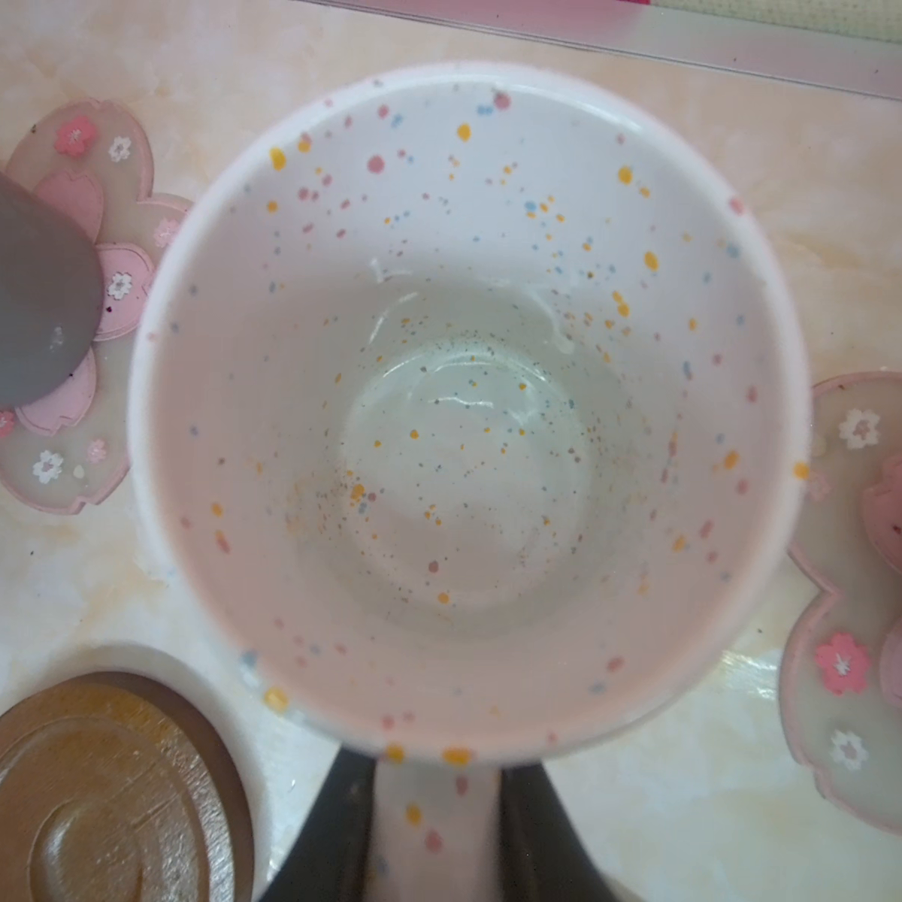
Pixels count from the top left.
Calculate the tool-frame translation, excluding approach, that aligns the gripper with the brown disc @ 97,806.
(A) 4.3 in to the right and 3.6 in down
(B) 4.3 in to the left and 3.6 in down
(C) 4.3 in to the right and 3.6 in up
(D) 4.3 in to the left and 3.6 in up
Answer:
B
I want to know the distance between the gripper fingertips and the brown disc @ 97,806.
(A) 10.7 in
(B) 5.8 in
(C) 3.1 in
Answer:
B
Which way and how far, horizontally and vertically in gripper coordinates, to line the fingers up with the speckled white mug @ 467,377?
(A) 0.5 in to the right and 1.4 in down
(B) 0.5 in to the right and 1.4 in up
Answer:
B
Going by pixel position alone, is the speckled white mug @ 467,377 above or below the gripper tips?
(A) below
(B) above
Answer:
B
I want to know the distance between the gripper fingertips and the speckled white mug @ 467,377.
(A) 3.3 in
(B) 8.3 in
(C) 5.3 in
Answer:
A
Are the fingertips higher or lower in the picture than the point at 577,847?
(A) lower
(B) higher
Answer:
B
